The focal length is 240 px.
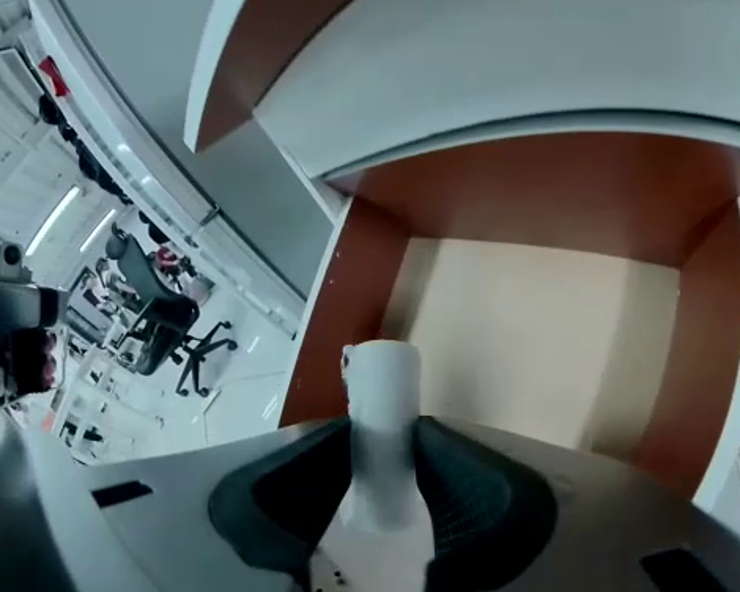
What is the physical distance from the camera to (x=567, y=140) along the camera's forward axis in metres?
0.075

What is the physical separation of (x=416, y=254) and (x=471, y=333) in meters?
0.120

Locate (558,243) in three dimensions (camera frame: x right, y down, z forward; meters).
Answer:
(0.167, -0.047, 0.173)

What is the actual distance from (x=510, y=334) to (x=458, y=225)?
11.7 cm

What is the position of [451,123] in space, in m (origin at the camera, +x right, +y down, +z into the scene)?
(0.041, -0.090, 0.103)

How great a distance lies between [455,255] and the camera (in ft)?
0.846

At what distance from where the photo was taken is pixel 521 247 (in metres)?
0.210

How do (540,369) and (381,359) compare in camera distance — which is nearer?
(381,359)

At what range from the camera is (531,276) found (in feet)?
0.656

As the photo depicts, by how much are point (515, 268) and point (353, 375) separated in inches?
7.61

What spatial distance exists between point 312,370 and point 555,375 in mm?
235

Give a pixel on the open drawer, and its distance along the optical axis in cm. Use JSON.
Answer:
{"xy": [553, 344], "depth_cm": 17.4}

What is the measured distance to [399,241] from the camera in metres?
0.289

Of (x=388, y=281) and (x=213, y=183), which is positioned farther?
(x=213, y=183)

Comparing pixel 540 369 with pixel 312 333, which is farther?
pixel 312 333

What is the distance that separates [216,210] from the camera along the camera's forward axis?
0.469m

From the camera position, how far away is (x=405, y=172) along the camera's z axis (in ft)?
0.518

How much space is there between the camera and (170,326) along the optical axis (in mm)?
767
